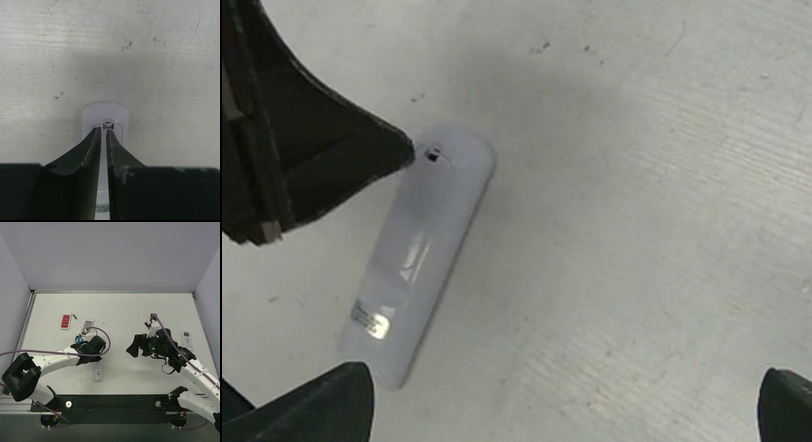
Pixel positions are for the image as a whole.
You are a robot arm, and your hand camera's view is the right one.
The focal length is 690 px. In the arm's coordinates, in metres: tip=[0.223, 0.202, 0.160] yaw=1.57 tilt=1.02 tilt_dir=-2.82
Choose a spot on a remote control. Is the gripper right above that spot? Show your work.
Remote control: at (419, 253)
Where the gripper would land: (738, 364)
Gap right in the image ≈ -0.157 m
Gap up in the image ≈ 0.053 m
Image right, in the arm's axes = (cos(yaw), sin(yaw)) = (cos(1.57), sin(1.57)) = (0.001, 1.000)
Image up, in the arm's axes = (-sin(yaw), cos(yaw)) = (-1.000, 0.001)
Move = gap right · image right + gap up · image up = -0.157 · (0.001, 1.000) + 0.053 · (-1.000, 0.001) = (-0.053, -0.157) m
New position = tip + move = (0.223, 0.202) + (-0.053, -0.157) = (0.170, 0.045) m
Length of the move = √((-0.053)² + (-0.157)²) = 0.166 m
Lined up (within 0.02 m)? 0.166 ≥ 0.02, so no
